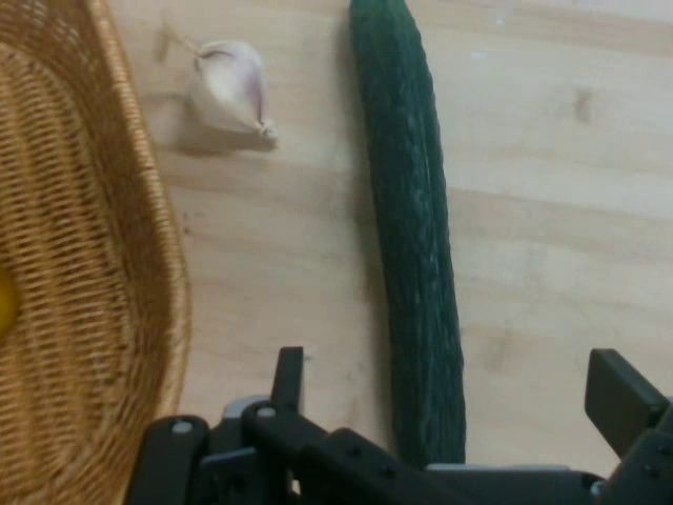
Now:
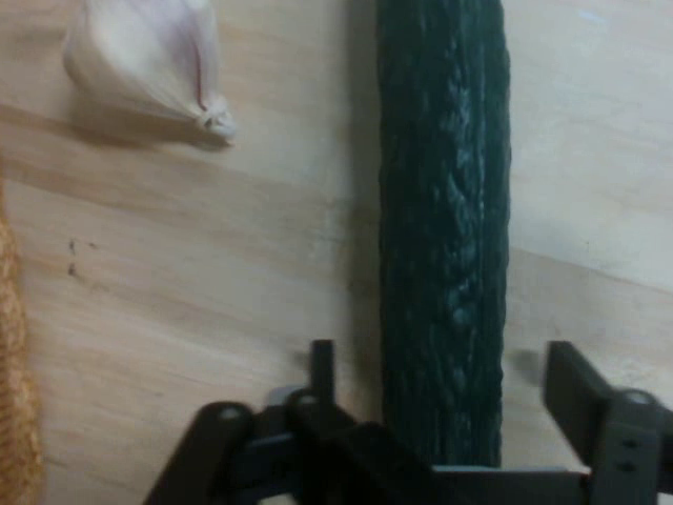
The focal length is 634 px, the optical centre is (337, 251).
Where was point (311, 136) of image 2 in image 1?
[324, 138]
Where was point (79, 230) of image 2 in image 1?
[189, 206]
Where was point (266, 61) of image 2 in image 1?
[294, 99]
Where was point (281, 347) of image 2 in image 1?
[318, 263]
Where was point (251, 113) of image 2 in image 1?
[288, 129]
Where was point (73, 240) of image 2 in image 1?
[185, 213]
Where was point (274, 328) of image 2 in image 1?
[313, 252]
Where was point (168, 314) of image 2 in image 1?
[247, 250]
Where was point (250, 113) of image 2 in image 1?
[287, 129]
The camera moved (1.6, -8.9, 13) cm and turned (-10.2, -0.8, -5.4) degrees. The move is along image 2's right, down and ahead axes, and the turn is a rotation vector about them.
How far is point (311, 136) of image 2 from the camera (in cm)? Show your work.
Same point in image 1: (324, 138)
Lens distortion: small
Without the rotation = (324, 138) rotated by (10.2, 0.8, 5.4) degrees = (349, 16)
Disparity in y = 16 - 136 = -120 px
Pixels from centre = 16 - 251 = -235 px
Depth = (focal length · move down - pixels from centre · move ahead) / disparity = (634 · (-8.9) - (-235) · 13) / (-120) = (-5642.6 - (-3055)) / (-120) = -2587.6 / (-120) = 21.6 cm
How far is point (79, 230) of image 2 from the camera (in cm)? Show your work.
Same point in image 1: (189, 206)
Lens distortion: small
Without the rotation = (189, 206) rotated by (10.2, 0.8, 5.4) degrees = (204, 76)
Disparity in y = 76 - 230 = -154 px
Pixels from centre = 76 - 251 = -175 px
Depth = (focal length · move down - pixels from centre · move ahead) / disparity = (634 · (-8.9) - (-175) · 13) / (-154) = (-5642.6 - (-2275)) / (-154) = -3367.6 / (-154) = 21.9 cm
